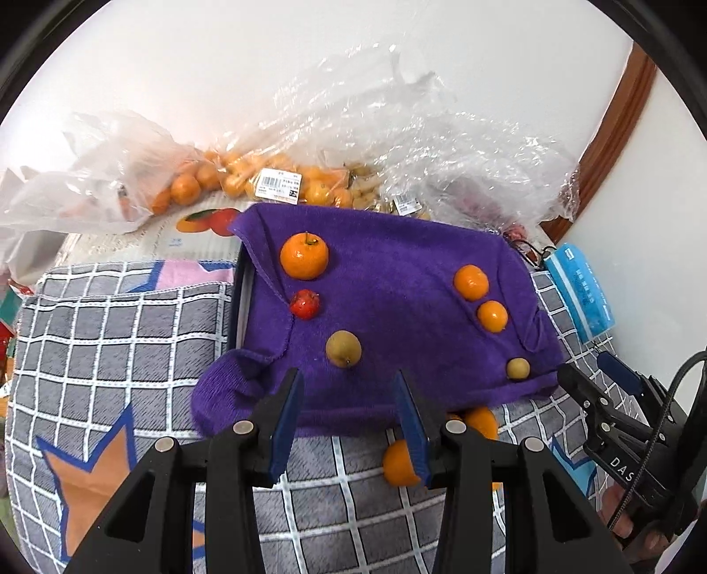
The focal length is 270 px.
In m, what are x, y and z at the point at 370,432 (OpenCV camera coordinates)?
(0.016, 0.092, 0.184)

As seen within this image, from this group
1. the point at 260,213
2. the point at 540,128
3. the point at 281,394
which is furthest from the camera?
the point at 540,128

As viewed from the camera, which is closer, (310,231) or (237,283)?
(237,283)

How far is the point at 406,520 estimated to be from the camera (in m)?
0.152

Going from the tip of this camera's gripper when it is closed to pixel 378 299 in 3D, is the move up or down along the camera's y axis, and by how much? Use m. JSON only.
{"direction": "up", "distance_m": 0.042}

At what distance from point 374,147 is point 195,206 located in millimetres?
235

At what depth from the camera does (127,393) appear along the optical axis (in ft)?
0.503

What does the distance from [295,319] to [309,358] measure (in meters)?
0.036

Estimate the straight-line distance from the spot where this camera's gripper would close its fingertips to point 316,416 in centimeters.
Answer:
4.4

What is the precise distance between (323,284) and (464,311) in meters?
0.151

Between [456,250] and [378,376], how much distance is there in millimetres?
198

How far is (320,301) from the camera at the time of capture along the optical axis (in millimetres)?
241

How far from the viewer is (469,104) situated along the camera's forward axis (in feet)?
1.020

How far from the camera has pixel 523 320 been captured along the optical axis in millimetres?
274

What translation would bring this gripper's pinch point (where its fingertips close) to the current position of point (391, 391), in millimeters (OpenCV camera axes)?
(35, 33, 78)

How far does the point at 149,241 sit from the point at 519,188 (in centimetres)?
44.5

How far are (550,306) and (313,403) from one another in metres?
0.360

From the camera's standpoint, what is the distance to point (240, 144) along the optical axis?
0.881 feet

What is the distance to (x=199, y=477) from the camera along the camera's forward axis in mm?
61

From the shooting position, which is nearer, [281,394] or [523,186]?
[281,394]

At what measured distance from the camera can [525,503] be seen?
0.149 feet

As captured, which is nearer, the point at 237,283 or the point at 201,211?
the point at 237,283

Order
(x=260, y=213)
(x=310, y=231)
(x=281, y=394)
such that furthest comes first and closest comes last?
1. (x=310, y=231)
2. (x=260, y=213)
3. (x=281, y=394)

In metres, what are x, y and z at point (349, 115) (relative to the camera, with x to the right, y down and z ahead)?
(0.001, -0.232, 0.270)

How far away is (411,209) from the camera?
321 mm

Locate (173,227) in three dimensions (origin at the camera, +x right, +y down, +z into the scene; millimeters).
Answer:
(-198, -90, 253)

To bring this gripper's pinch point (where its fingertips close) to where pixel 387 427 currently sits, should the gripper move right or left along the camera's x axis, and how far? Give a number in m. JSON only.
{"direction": "right", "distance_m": 0.029}
